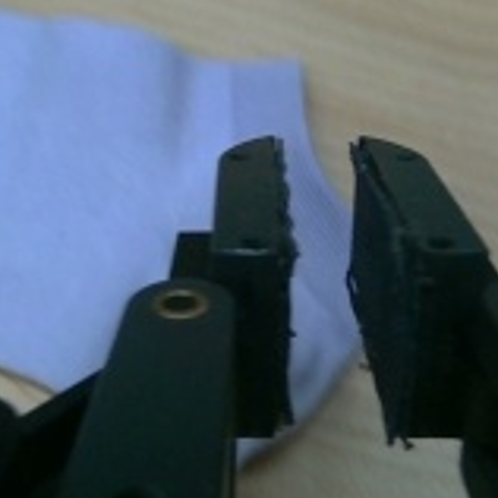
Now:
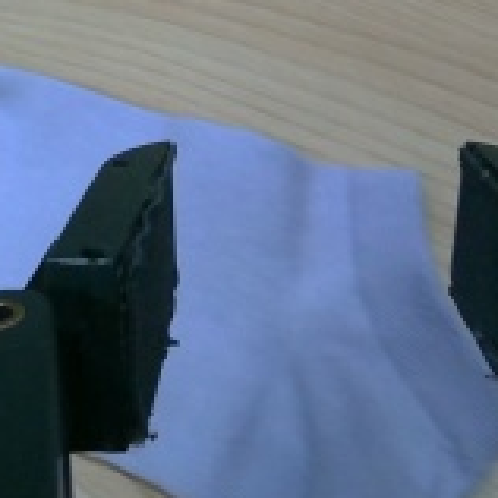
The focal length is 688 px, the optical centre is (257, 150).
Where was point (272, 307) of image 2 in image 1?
[150, 199]
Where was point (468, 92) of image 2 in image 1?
out of view
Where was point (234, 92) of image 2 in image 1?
out of view
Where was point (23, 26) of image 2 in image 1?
out of view
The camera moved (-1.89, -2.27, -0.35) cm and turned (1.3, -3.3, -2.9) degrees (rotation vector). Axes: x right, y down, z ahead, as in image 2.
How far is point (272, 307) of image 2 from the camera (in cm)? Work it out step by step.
Same point in image 1: (150, 199)
Lens distortion: small
With the camera's turn undone = (150, 199) rotated by (-1.3, 3.3, 2.9) degrees = (187, 210)
Disparity in y = 210 - 307 = -97 px
Pixels from centre = 210 - 150 = 60 px
Depth = (focal length * move down - pixels from centre * move ahead) / disparity = (688 * (-2.27) - 60 * (-0.35)) / (-97) = (-1561.76 - (-21)) / (-97) = -1540.76 / (-97) = 15.9 cm
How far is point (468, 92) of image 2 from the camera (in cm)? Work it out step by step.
Same point in image 1: out of view, so can't triangulate
Depth ≈ 18.9 cm
